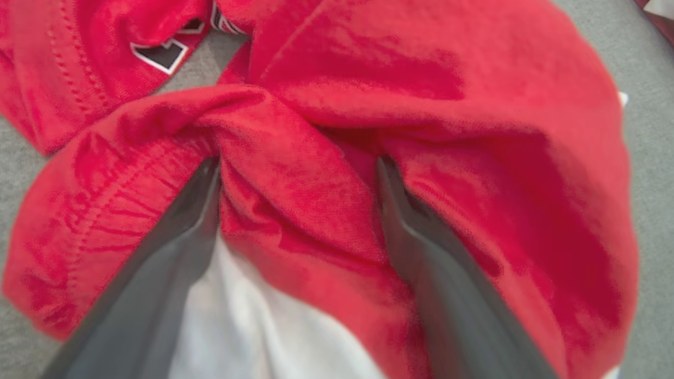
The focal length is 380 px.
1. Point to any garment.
column 413, row 35
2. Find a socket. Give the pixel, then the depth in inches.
socket not found
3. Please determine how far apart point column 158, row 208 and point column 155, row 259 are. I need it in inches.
1
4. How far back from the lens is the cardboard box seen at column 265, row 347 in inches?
no cardboard box in view
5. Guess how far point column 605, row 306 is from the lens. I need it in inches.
3
